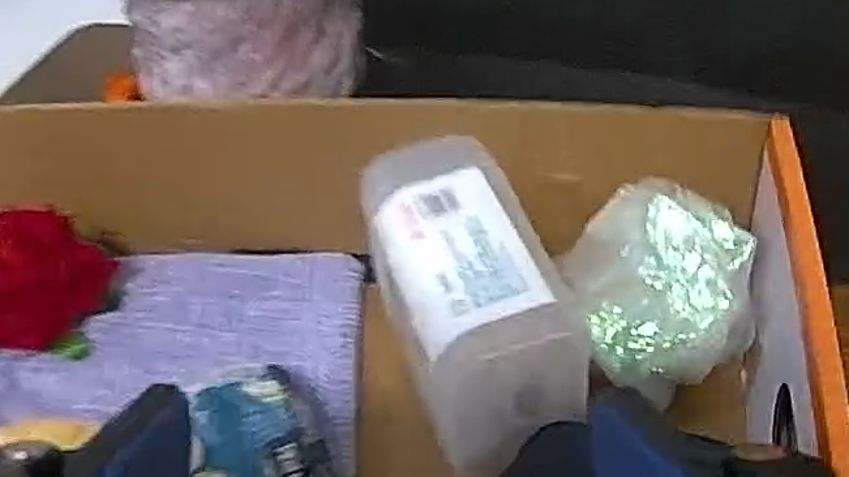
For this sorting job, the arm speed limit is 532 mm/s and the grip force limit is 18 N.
What's the actual width across the white plastic bottle at 474,293 (centimetres)? Format: JSON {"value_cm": 4.3}
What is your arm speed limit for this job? The arm speed limit is 532 mm/s.
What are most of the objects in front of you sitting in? an open cardboard box
The white plastic bottle at 474,293 length (centimetres)? Format: JSON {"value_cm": 9.2}
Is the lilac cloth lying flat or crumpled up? lying flat
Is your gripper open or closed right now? The gripper is open.
